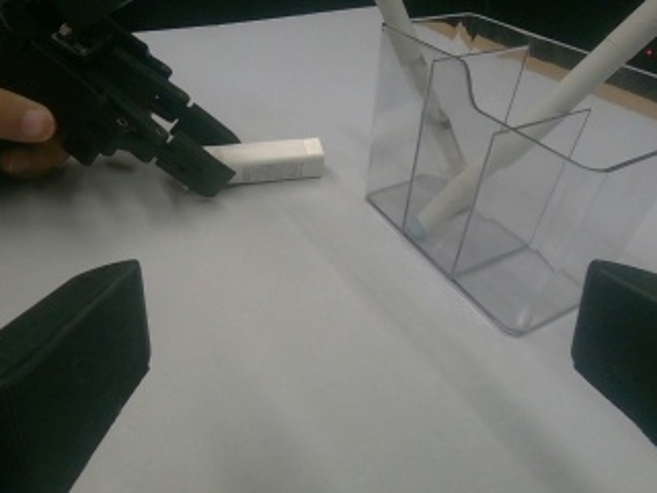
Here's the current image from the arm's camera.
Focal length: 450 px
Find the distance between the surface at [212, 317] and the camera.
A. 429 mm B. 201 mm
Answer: B. 201 mm
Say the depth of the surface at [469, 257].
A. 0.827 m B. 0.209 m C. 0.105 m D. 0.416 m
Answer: B. 0.209 m
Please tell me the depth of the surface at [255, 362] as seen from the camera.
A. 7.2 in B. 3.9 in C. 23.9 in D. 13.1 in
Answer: A. 7.2 in
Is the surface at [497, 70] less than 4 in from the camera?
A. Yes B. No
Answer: B. No
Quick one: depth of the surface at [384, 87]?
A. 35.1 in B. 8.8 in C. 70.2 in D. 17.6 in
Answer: B. 8.8 in
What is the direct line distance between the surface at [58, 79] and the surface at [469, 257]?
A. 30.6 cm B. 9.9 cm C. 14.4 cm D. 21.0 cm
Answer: D. 21.0 cm
